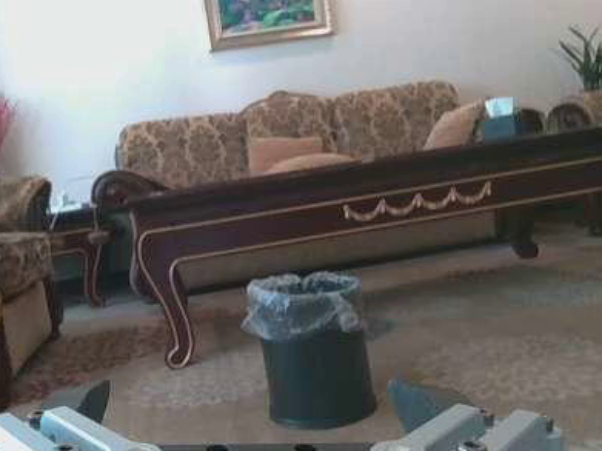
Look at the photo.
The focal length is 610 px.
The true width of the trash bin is 20.3 cm.
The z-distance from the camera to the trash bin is 114.8 cm.
